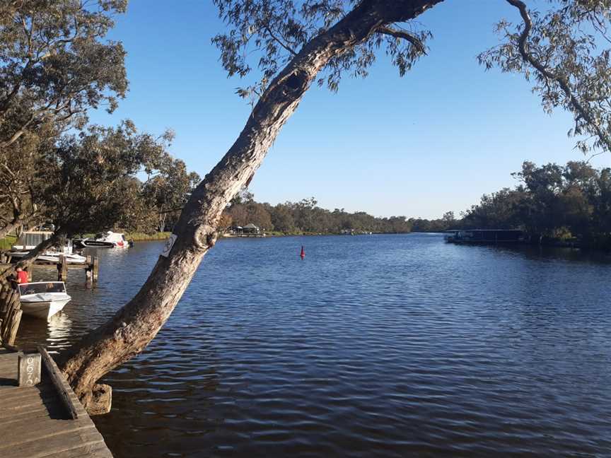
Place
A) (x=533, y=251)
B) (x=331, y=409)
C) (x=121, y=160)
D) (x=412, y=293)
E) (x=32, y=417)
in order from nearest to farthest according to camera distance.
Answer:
(x=32, y=417), (x=331, y=409), (x=121, y=160), (x=412, y=293), (x=533, y=251)

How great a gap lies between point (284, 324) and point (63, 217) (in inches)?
360

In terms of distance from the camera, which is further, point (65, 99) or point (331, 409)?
point (65, 99)

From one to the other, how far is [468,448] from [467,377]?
4.03 m

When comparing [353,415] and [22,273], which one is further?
[22,273]

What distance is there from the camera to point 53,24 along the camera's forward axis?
16.9m

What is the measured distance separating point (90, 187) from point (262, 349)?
317 inches

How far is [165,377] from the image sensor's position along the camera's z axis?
1124 centimetres

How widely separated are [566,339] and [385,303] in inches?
339

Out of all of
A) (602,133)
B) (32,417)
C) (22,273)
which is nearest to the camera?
(32,417)

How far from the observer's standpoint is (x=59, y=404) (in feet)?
21.1

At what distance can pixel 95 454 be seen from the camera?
5.02 meters

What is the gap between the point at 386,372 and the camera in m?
11.9

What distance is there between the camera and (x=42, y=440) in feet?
17.5

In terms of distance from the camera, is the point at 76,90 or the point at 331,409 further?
the point at 76,90

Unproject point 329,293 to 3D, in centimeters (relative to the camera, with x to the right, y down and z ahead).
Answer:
(145, 385, 2638)

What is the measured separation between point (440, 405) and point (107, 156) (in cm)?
1327

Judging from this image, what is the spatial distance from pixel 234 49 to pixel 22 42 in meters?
12.4

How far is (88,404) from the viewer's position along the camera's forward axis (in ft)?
26.5

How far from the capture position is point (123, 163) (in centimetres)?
1611

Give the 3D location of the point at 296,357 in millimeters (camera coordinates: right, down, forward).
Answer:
(-262, 3799, 13133)

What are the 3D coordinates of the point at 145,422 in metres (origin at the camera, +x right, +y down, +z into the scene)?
(-3.09, 3.73, 8.55)

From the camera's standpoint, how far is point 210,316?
760 inches
